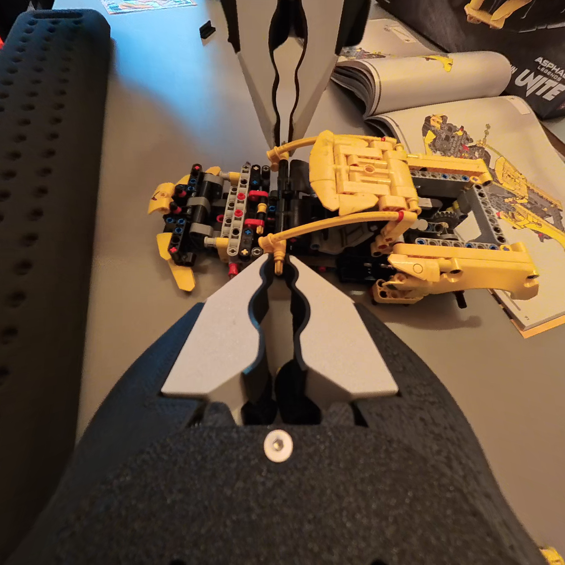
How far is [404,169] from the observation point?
0.473ft

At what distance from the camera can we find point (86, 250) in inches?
6.79

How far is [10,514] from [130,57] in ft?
1.429

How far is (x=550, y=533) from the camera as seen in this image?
4.98 inches

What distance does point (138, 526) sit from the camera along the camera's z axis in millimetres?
40

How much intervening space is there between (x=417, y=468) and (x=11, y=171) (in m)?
0.293

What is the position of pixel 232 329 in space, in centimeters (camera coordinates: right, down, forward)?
(-1.8, 1.7, 8.3)

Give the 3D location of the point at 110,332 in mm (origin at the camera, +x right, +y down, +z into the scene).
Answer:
(-112, 33, 154)

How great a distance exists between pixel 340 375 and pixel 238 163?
0.226 meters

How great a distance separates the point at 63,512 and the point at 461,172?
260mm

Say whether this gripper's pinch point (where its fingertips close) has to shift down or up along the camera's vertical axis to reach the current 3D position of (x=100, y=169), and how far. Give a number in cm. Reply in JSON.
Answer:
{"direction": "up", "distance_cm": 8.8}

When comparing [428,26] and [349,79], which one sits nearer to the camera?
[349,79]

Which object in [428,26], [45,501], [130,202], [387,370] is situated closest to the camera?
[387,370]

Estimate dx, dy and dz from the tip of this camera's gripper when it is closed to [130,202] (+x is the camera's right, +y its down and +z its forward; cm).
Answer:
(-12.8, -5.3, 4.9)

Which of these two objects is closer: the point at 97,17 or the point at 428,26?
the point at 97,17

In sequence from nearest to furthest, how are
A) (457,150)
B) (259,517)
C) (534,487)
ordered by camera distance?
(259,517), (534,487), (457,150)

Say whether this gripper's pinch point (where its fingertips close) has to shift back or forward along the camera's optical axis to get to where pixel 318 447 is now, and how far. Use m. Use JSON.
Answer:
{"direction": "back", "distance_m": 0.103}

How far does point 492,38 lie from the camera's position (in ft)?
1.049

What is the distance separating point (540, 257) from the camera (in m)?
0.207

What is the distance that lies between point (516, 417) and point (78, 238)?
318 millimetres

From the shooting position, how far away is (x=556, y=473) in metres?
0.139

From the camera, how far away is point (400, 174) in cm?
14.2

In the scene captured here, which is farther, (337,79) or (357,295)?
(337,79)

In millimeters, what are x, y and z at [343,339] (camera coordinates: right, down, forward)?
(20, 19, 79)

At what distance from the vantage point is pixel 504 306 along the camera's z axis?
18.5cm

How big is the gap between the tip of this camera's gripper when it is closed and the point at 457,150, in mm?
240
